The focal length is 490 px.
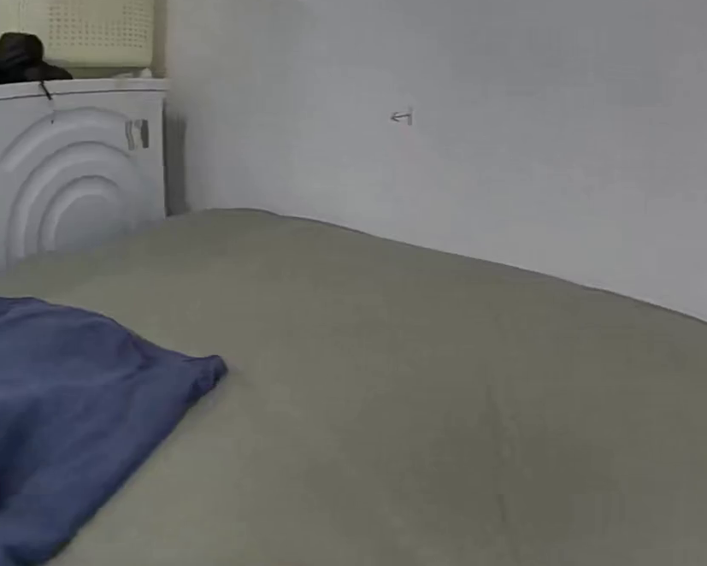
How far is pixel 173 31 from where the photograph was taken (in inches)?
48.45

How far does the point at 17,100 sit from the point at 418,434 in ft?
3.122

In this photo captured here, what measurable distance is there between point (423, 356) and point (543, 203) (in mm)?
606

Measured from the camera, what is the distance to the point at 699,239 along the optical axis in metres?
0.815

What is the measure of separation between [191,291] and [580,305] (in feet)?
1.958

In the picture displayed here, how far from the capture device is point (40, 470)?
26.7cm

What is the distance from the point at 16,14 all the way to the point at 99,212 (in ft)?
1.815

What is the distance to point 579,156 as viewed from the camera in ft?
2.936

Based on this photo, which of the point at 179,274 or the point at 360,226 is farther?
the point at 360,226

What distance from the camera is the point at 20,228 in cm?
83.2

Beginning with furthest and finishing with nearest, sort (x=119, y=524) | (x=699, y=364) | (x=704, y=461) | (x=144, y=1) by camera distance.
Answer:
(x=144, y=1)
(x=699, y=364)
(x=704, y=461)
(x=119, y=524)

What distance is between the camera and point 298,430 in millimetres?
344

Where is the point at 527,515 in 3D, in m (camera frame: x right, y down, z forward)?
(0.117, 0.143, 0.277)

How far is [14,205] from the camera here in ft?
2.677

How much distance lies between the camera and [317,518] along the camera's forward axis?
0.851 feet

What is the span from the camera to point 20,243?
0.839 meters

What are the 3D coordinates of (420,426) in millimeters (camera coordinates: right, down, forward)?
(53, 110, 366)

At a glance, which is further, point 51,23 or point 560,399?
point 51,23

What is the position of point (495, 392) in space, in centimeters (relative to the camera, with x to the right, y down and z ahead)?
(13.2, 9.6, 42.9)

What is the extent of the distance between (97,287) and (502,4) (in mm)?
913

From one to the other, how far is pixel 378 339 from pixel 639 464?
0.944 feet

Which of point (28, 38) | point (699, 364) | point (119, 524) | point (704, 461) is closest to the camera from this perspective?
point (119, 524)
